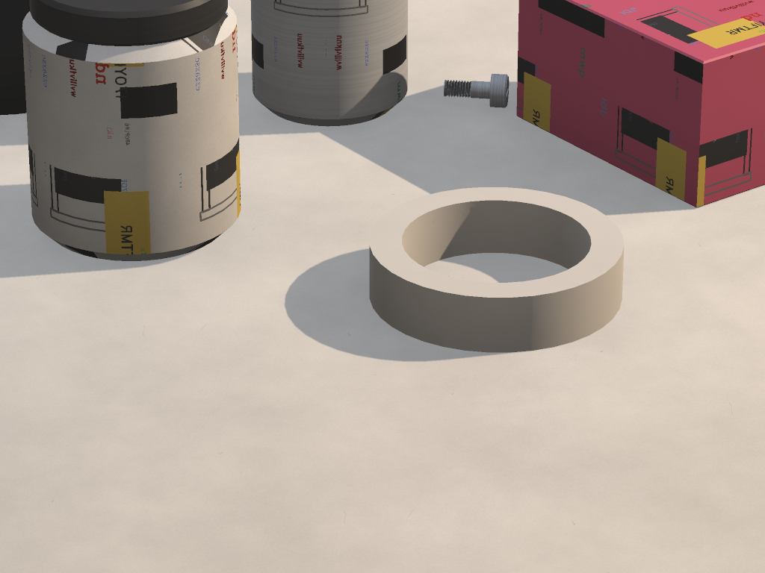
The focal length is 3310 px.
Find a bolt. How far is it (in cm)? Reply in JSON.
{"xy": [481, 89], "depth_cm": 149.9}
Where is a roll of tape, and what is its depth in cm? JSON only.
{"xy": [496, 304], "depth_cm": 128.0}
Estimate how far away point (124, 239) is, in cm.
135.1
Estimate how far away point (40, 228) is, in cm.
137.3
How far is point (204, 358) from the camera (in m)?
1.28
